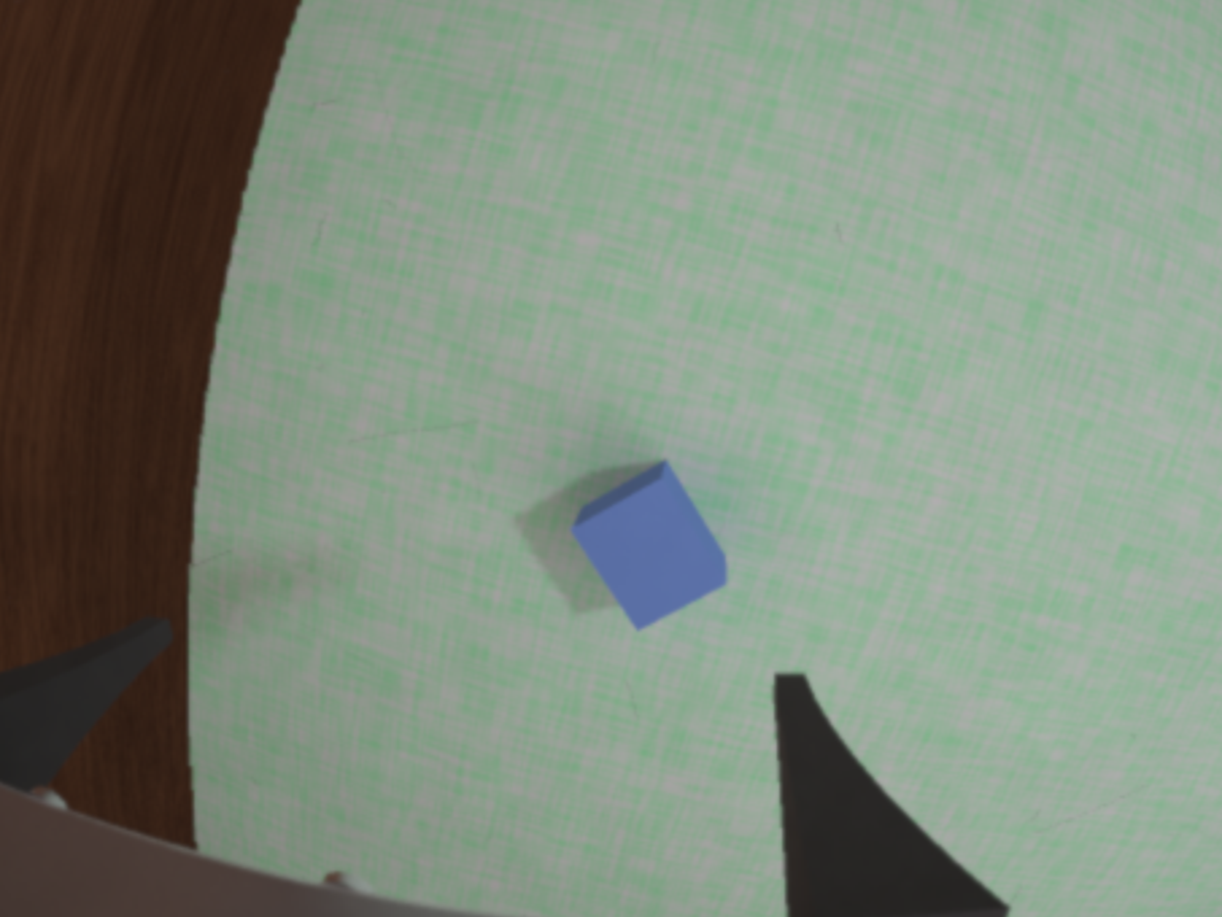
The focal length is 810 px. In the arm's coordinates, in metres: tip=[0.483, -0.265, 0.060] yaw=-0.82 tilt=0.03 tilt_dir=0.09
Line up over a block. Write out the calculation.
Block: pixel (651, 546)
Going straight down, the gripper lands at: (556, 484)
Offset right in the image ~ 0.029 m
Offset up in the image ~ -0.010 m
Image right, in the arm's axes = (cos(yaw), sin(yaw)) = (cos(-0.82), sin(-0.82)) = (0.682, -0.731)
Image up, in the arm's axes = (-sin(yaw), cos(yaw)) = (0.731, 0.682)
Move = offset right * image right + offset up * image up = 0.029 * (0.682, -0.731) + (-0.010) * (0.731, 0.682) = (0.012, -0.028) m
New position = tip + move = (0.483, -0.265) + (0.012, -0.028) = (0.495, -0.293) m
Length of the move = sqrt(0.012**2 + (-0.028)**2) = 0.030 m
Lined up already (within 0.02 m)? 0.030 >= 0.02, so no
